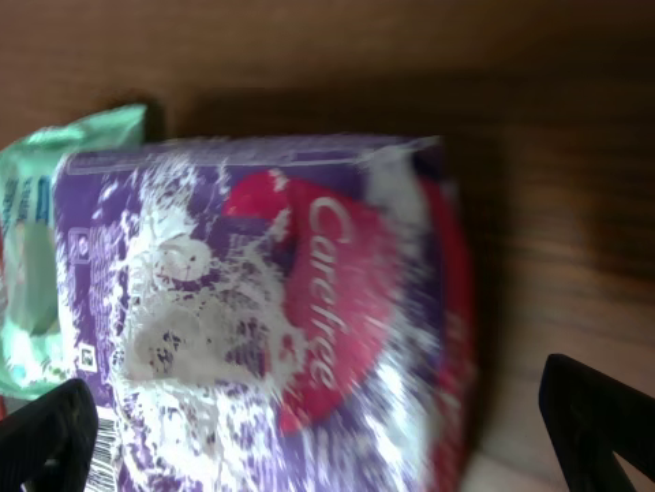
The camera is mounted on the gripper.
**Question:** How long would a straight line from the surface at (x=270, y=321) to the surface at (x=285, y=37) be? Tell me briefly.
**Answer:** Roughly 10.3 centimetres in a straight line.

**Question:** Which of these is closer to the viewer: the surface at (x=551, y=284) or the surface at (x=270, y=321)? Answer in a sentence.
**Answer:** It's the surface at (x=270, y=321).

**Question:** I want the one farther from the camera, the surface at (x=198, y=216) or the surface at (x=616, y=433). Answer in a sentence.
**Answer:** That's the surface at (x=198, y=216).

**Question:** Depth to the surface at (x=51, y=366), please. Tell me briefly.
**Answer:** About 16.6 centimetres from the camera.

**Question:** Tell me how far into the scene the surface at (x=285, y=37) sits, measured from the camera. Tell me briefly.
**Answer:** Looks like 15.1 centimetres.

